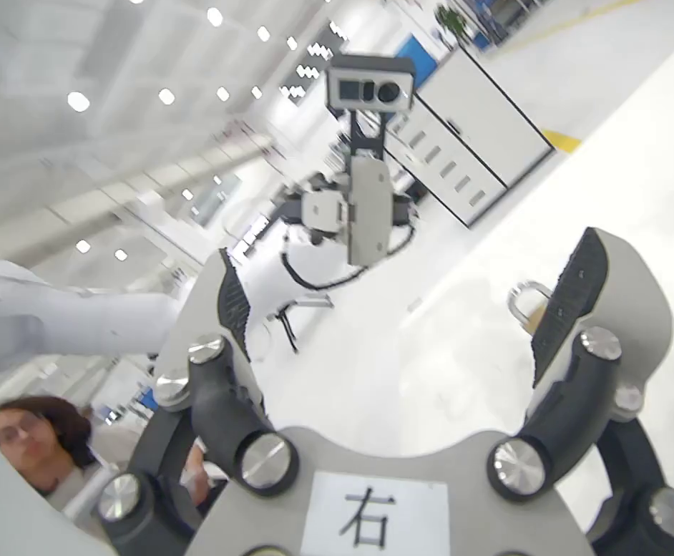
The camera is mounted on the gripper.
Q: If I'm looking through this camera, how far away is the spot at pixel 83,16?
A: The spot at pixel 83,16 sits about 295.3 centimetres away.
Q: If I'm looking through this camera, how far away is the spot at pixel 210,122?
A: The spot at pixel 210,122 sits about 612.3 centimetres away.
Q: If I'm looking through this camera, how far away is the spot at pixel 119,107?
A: The spot at pixel 119,107 sits about 428.0 centimetres away.
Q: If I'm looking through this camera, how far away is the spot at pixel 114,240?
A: The spot at pixel 114,240 sits about 551.5 centimetres away.
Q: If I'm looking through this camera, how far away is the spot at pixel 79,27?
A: The spot at pixel 79,27 sits about 302.6 centimetres away.
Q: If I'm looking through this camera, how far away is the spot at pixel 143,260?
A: The spot at pixel 143,260 sits about 574.3 centimetres away.
